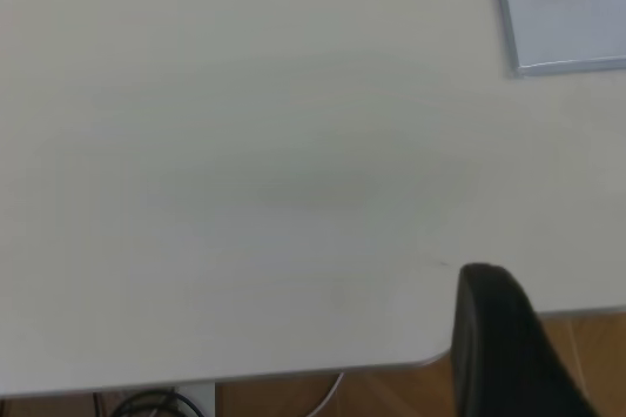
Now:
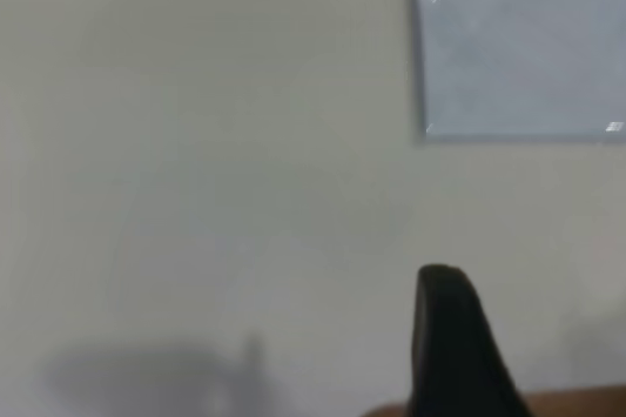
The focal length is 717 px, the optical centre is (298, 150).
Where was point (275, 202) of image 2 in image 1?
[373, 141]
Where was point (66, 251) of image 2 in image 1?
[184, 192]
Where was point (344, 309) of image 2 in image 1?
[450, 233]
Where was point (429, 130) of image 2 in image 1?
[520, 68]
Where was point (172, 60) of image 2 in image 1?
[270, 29]
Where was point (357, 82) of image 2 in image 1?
[444, 33]
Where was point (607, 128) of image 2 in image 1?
out of view
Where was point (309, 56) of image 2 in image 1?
[395, 16]
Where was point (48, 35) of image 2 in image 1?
[164, 19]
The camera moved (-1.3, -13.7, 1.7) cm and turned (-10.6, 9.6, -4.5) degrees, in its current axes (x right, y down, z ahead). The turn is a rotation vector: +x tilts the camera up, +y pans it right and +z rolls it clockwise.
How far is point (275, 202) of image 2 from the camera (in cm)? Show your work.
In image 1: (373, 141)
Lens distortion: small
With the camera's turn undone = (373, 141) rotated by (10.6, -9.6, 4.5) degrees = (258, 8)
Disparity in y = 8 - 202 = -194 px
Pixels from centre = 8 - 150 = -142 px
Depth = (focal length * move down - pixels from centre * move ahead) / disparity = (717 * (-13.7) - (-142) * 1.7) / (-194) = (-9822.9 - (-241.4)) / (-194) = -9581.5 / (-194) = 49.4 cm
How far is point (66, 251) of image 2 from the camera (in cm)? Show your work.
In image 1: (184, 192)
Lens distortion: small
With the camera's turn undone = (184, 192) rotated by (10.6, -9.6, 4.5) degrees = (57, 43)
Disparity in y = 43 - 251 = -208 px
Pixels from centre = 43 - 150 = -107 px
Depth = (focal length * move down - pixels from centre * move ahead) / disparity = (717 * (-13.7) - (-107) * 1.7) / (-208) = (-9822.9 - (-181.9)) / (-208) = -9641 / (-208) = 46.4 cm
